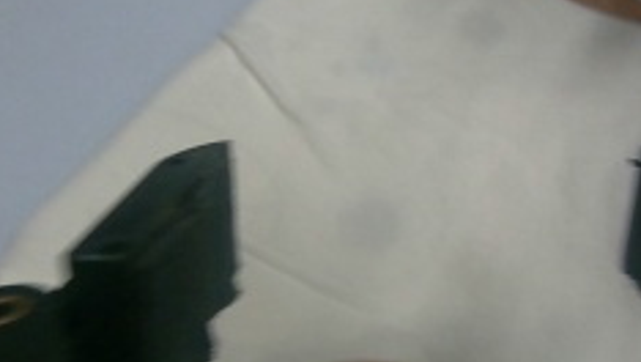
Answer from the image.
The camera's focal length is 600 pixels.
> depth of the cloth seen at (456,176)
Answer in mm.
209
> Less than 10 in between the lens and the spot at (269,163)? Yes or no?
Yes.
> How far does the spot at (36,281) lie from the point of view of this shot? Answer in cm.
19.3
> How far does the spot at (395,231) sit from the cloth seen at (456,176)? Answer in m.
0.032
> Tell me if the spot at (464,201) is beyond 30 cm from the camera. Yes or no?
No.
